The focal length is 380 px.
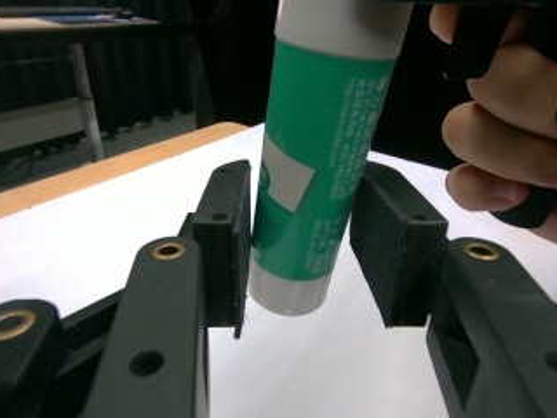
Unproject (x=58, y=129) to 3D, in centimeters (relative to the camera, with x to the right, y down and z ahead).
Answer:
(-98.6, -35.4, 167.4)

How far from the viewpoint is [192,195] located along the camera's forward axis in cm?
42.3

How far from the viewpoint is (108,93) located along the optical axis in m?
2.175

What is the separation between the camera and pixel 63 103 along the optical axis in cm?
165.4

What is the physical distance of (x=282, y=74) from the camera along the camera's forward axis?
0.083m

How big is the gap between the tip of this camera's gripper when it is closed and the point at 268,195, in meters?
0.011

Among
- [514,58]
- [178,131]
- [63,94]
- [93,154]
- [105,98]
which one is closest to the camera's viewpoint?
[514,58]

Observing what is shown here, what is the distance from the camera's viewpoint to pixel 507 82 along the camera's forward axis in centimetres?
13.1

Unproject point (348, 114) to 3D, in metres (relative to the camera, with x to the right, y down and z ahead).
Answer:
(0.016, -0.021, 0.084)

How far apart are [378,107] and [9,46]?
1198 millimetres

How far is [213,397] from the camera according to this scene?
8.52 inches

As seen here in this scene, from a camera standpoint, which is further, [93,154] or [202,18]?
[93,154]

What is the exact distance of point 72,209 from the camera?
1.268 ft

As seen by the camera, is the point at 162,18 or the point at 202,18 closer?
the point at 202,18

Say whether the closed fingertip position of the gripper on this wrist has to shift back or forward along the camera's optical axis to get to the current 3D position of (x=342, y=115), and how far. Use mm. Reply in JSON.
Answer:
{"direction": "back", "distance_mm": 24}

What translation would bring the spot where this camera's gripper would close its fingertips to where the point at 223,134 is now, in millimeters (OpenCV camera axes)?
(-97, -122, 537)

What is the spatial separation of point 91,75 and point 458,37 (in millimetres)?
2324

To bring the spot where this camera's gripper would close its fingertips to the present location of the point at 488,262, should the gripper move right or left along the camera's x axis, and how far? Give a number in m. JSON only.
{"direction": "right", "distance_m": 0.037}

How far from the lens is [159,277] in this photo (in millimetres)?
65

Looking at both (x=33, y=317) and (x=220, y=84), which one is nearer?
(x=33, y=317)

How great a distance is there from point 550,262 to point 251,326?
27.8 centimetres

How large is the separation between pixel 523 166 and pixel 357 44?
0.098 m

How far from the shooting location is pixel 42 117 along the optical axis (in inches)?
62.88

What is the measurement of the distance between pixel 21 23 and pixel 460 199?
4.482ft

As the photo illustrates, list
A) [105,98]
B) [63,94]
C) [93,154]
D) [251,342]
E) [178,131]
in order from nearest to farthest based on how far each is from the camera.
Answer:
1. [251,342]
2. [93,154]
3. [63,94]
4. [105,98]
5. [178,131]

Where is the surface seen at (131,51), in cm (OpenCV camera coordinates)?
(-86.3, -92.4, 220.1)

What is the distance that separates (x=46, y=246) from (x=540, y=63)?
0.370 meters
